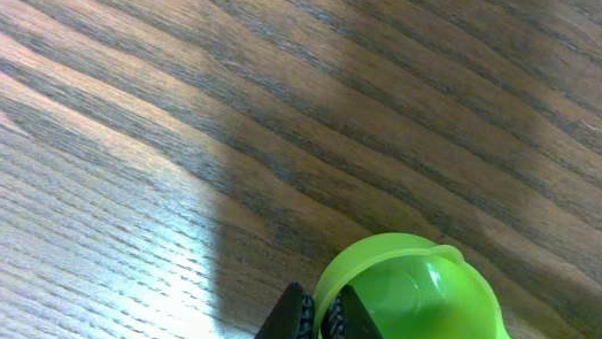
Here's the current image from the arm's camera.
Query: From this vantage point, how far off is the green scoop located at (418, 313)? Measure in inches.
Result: 3.7
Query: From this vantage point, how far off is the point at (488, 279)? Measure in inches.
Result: 4.3
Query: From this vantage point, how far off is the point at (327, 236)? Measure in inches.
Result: 4.3
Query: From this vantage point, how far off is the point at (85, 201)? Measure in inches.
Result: 4.3
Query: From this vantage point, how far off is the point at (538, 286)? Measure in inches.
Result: 4.3
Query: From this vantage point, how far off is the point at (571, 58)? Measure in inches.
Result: 4.1
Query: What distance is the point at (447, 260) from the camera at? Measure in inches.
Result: 3.5
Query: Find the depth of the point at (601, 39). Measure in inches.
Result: 4.1
